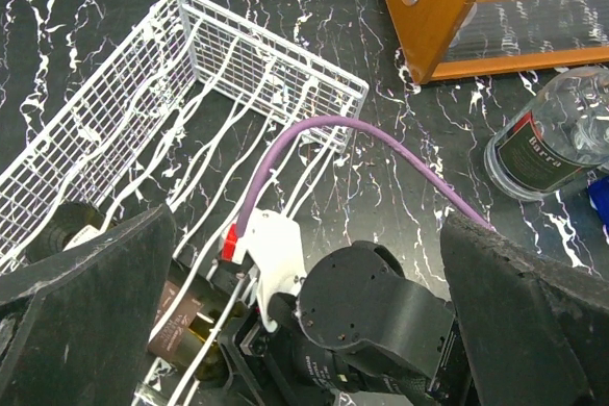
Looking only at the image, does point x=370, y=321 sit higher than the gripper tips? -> no
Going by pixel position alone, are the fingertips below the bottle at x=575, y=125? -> yes
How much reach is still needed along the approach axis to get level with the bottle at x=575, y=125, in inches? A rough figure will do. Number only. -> 8
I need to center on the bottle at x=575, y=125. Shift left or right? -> right
